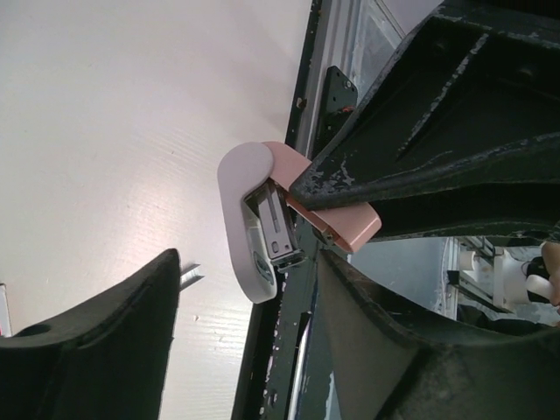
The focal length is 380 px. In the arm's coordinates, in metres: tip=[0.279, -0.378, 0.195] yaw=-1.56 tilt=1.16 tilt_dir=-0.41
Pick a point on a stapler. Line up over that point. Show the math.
Stapler: at (262, 166)
Spot straight below the gripper: (248, 257)
Error right in the image ≈ 0.003 m
Error up in the image ≈ 0.036 m
Image right, in the arm's axes = (cos(yaw), sin(yaw)) = (cos(-1.56), sin(-1.56)) = (0.011, -1.000)
Image up, in the arm's axes = (-sin(yaw), cos(yaw)) = (1.000, 0.011)
Move = error right × image right + error up × image up = 0.003 × (0.011, -1.000) + 0.036 × (1.000, 0.011) = (0.036, -0.003) m
Target = tip + move = (0.279, -0.378) + (0.036, -0.003) = (0.315, -0.381) m
Length of the move = √(0.036² + (-0.003)²) = 0.036 m
Lined up to begin with (within 0.02 m)? 0.036 ≥ 0.02, so no
